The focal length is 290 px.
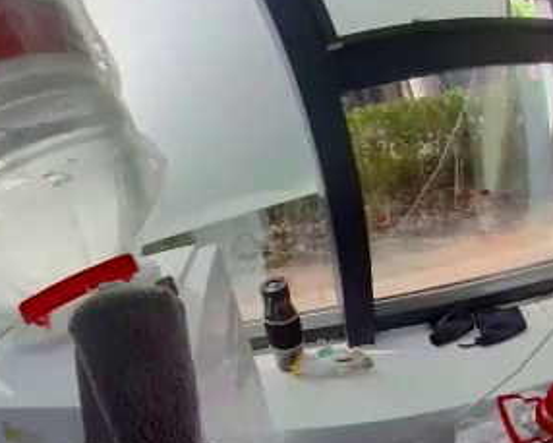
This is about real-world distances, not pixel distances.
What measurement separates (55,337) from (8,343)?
0.113 m

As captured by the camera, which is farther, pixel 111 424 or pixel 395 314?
pixel 395 314

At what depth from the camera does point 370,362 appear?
0.724 m

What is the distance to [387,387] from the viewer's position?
2.120 feet

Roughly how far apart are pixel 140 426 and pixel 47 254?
0.169 meters

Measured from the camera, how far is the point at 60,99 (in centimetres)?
17.6

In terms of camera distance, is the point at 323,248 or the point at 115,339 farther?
the point at 323,248

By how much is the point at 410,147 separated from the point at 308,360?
63.2 centimetres

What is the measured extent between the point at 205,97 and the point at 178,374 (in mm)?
712

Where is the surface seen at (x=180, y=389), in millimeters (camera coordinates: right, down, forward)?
(-28, 53, 79)

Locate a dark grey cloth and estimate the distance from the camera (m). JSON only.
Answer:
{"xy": [138, 397], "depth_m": 0.071}

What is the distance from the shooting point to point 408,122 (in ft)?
2.745

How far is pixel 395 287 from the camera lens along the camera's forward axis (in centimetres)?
92.3

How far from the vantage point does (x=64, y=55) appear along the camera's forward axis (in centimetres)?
18.5

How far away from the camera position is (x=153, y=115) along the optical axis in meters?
0.686

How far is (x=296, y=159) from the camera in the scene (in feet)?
2.420

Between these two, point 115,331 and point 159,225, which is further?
point 159,225

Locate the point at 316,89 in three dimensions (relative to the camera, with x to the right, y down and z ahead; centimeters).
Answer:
(8.9, -26.8, 63.6)
